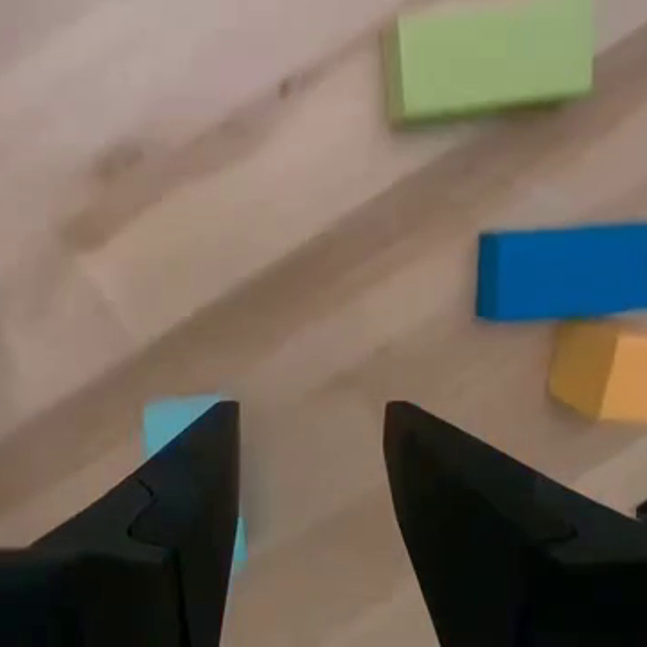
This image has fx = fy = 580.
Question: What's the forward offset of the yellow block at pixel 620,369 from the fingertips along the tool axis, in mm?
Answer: 73

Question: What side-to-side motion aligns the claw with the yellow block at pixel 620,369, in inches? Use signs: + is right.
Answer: 4.2

